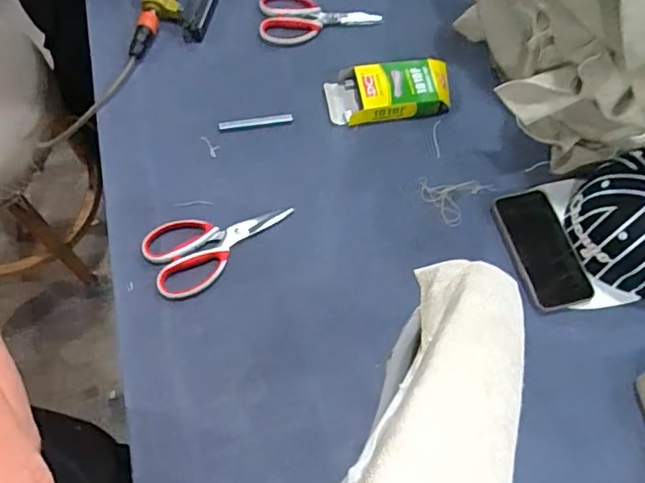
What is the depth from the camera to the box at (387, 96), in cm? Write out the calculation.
Edge pixels: (325, 100), (449, 84)
True span across the view ≈ 18.0 cm
Apparent span = sqrt((449 - 325)^2 + (100 - 84)^2) = 125 px
Focal length ≈ 550 px
Distance = focal length * true span / apparent span = 550 * 18.0 / 125 = 79.2 cm
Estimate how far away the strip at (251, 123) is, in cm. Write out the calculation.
Edge pixels: (217, 127), (293, 118)
True span across the view ≈ 10.9 cm
Apparent span = sqrt((293 - 217)^2 + (127 - 118)^2) = 77 px
Distance = focal length * true span / apparent span = 550 * 10.9 / 77 = 77.9 cm
